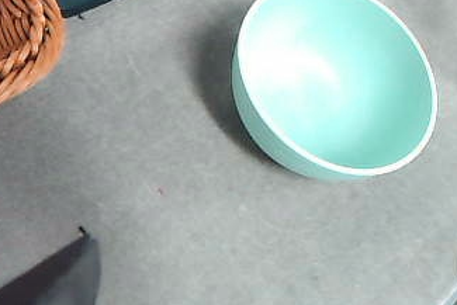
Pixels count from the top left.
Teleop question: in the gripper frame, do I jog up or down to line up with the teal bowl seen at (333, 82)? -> down
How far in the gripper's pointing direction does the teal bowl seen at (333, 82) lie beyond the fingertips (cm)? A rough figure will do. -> 29 cm
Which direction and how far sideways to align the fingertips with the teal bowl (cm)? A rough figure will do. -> 3 cm right
